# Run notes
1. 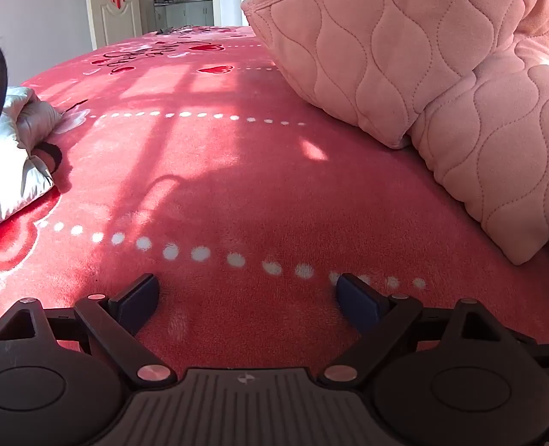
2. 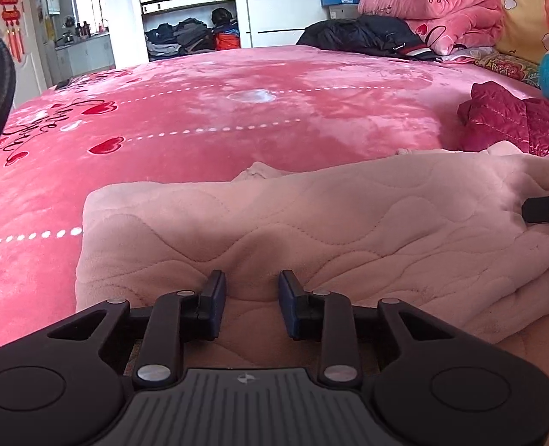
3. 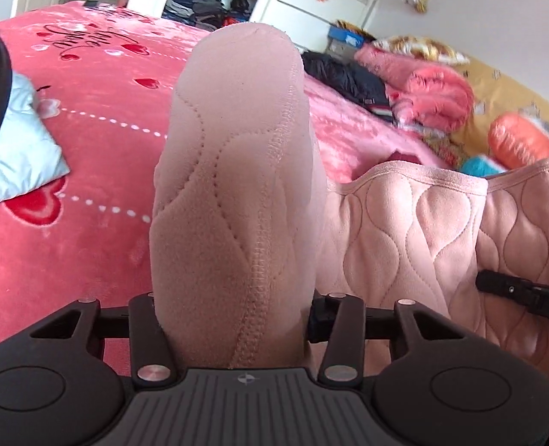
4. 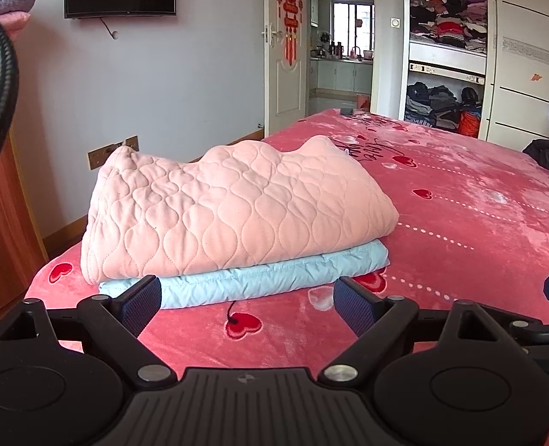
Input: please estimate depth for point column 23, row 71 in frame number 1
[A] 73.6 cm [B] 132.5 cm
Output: [B] 132.5 cm
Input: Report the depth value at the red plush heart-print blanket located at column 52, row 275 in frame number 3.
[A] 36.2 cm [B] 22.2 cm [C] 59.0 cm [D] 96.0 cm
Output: [B] 22.2 cm
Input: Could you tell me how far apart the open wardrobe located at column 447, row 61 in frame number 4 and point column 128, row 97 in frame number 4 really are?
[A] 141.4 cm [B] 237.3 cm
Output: [B] 237.3 cm
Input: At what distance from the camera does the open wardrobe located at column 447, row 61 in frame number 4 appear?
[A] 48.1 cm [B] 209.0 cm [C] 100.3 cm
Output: [B] 209.0 cm
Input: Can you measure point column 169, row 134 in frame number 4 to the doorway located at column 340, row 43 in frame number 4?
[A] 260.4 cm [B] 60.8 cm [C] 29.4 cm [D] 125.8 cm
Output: [A] 260.4 cm
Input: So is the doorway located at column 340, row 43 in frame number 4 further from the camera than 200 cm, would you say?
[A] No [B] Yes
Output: [B] Yes
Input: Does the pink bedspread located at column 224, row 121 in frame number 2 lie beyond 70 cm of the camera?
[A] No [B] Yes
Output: [A] No
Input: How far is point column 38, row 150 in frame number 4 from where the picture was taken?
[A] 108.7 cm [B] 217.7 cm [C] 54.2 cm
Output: [A] 108.7 cm
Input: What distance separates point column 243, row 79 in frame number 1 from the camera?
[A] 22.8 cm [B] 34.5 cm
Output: [B] 34.5 cm
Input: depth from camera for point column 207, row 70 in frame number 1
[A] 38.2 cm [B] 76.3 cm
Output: [A] 38.2 cm
